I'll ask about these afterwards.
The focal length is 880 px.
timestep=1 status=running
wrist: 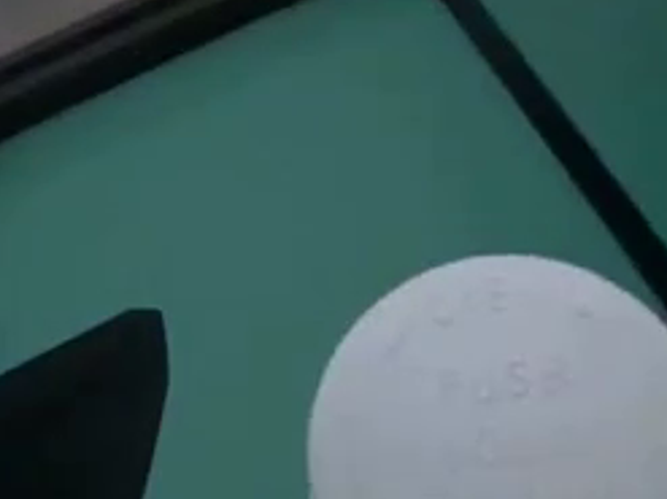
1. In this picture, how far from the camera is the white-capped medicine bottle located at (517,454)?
Close to 10.4 centimetres.
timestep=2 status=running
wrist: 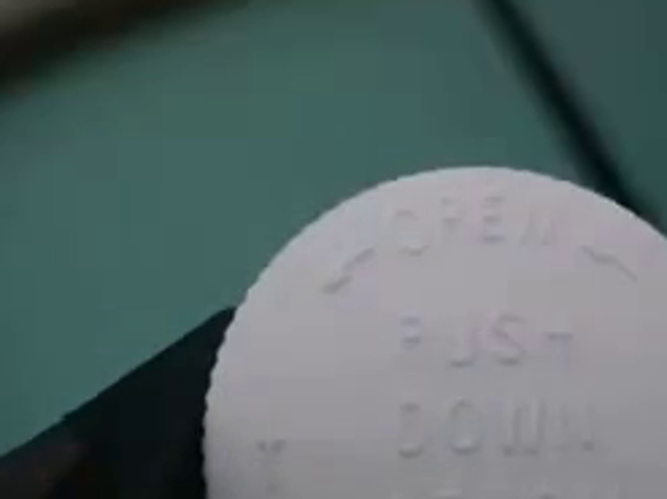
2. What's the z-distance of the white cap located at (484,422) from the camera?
Approximately 7.0 centimetres.
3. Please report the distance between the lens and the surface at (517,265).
I'd estimate 7.5 centimetres.
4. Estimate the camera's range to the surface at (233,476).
7.3 centimetres, roughly.
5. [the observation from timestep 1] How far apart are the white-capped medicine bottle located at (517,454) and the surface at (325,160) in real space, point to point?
It comes to 19.0 centimetres.
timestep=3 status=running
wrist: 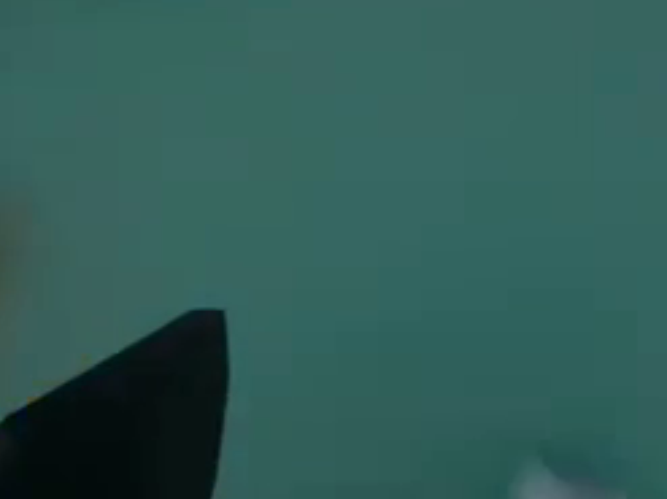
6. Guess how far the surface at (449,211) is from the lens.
25.8 centimetres from the camera.
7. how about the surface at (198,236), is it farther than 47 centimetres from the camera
No
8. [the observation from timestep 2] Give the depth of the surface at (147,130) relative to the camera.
29.7 centimetres or so.
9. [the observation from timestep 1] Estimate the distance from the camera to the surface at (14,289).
About 28.3 centimetres.
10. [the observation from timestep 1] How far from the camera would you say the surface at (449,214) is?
Close to 26.8 centimetres.
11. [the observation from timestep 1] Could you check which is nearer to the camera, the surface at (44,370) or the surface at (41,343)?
Should be the surface at (44,370).
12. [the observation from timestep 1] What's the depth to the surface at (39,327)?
About 27.6 centimetres.
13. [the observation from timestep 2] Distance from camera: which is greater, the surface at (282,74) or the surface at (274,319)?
The surface at (282,74).
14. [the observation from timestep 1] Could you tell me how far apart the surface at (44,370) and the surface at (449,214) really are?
Just about 19.1 centimetres.
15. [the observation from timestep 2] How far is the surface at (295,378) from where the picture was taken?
7.4 centimetres or so.
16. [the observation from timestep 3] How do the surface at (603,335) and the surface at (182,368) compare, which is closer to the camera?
The surface at (182,368) sits closer.
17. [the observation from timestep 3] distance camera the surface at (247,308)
Roughly 26.2 centimetres from the viewpoint.
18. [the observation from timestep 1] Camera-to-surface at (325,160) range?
The surface at (325,160) sits about 28.4 centimetres away.
